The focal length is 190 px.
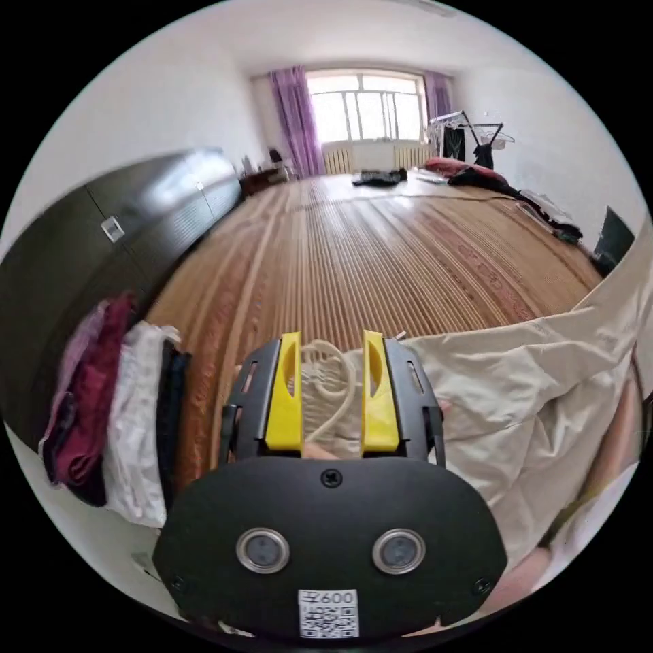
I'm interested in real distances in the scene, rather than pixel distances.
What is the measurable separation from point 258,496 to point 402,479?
4.2cm

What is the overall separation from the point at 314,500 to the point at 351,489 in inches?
0.42

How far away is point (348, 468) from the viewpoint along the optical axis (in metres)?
0.048

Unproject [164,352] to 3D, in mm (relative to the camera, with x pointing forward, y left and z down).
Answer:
(317, 349, 39)

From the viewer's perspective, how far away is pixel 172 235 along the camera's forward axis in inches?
34.21

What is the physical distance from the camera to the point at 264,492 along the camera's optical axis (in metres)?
0.041

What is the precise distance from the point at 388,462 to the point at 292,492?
0.029 m

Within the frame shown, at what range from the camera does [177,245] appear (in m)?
0.913

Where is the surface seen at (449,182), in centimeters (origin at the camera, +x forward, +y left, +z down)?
(106.4, -94.6, -119.5)

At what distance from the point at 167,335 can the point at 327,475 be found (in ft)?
1.493

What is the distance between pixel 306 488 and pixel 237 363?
1.309ft

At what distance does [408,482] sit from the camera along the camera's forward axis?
4.3 cm

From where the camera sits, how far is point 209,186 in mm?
1232

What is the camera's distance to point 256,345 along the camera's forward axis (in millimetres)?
414

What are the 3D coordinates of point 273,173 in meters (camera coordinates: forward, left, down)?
(1.837, 0.705, -1.984)

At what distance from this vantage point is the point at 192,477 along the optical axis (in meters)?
0.245

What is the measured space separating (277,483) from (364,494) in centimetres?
2.5

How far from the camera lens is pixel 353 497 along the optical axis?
0.135 feet
